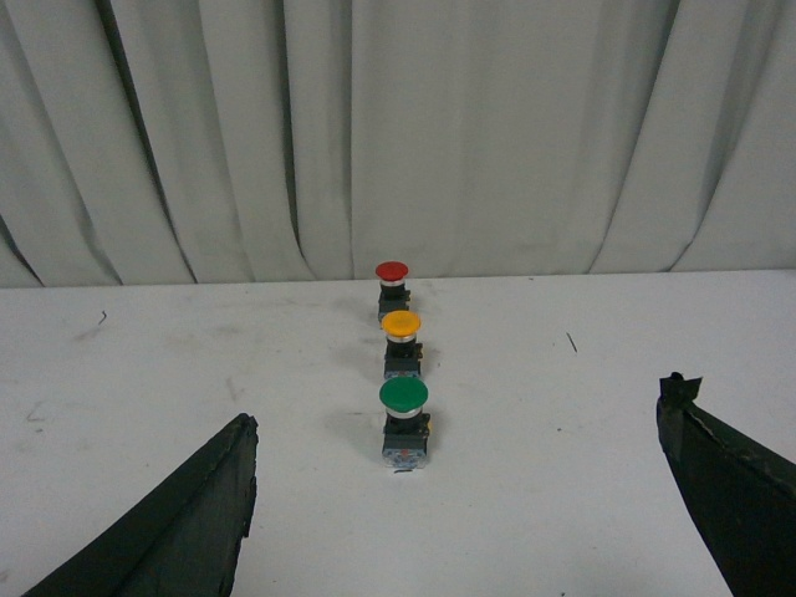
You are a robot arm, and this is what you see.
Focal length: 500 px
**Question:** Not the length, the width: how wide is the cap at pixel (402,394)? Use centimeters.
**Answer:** Roughly 3.7 centimeters.

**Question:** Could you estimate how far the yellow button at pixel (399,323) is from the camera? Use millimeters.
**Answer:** 473 millimeters or so.

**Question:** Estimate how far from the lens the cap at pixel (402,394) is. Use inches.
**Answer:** It's about 15.3 inches away.

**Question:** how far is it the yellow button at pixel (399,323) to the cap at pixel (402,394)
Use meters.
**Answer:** Around 0.100 meters.

